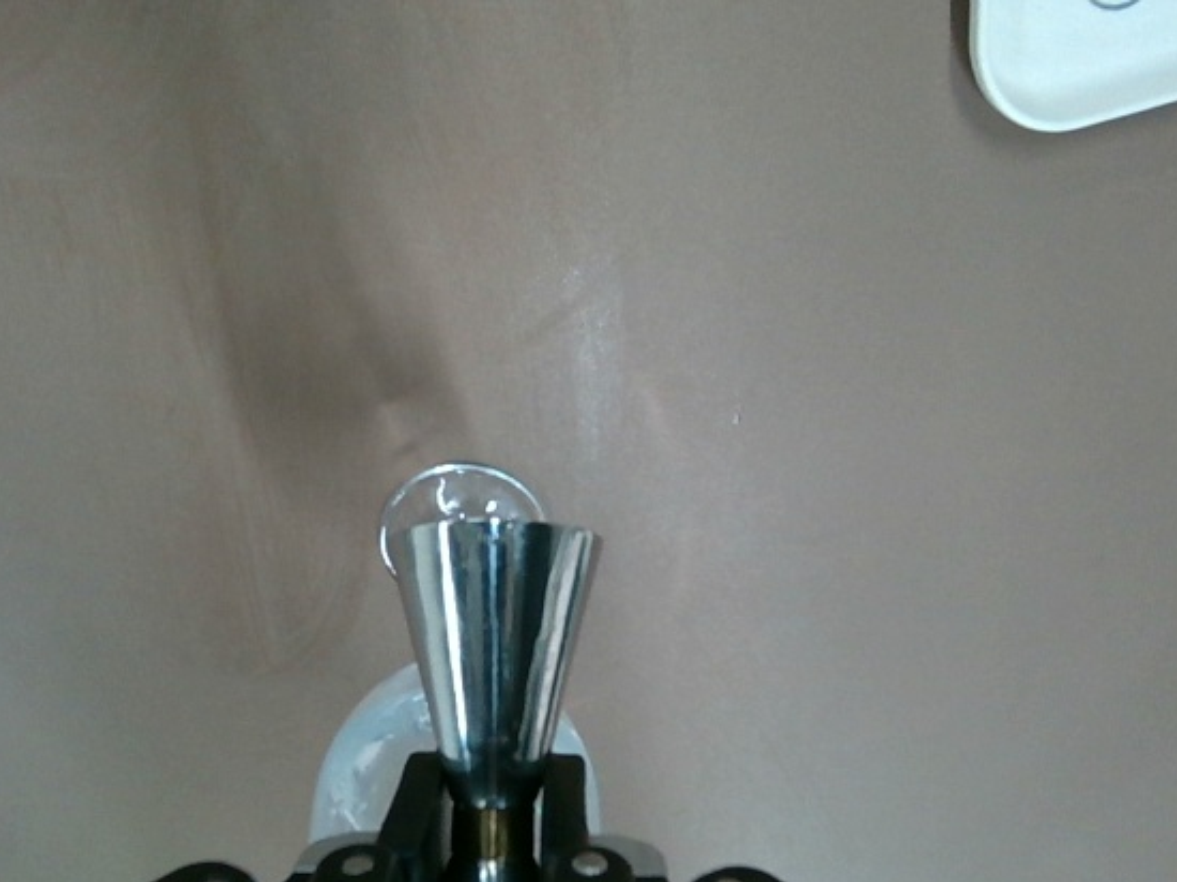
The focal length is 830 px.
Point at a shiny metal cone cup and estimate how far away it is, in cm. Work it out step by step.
Location: (493, 589)
Edges: (493, 521), (493, 808)
Apparent size = 808 − 521 = 287 px
Actual size ≈ 5.0 cm
Distance from the camera = focal length × actual size / apparent size = 830 × 5.0 / 287 = 14.5 cm
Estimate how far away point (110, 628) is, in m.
0.360
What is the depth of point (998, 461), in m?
0.348
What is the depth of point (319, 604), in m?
0.361
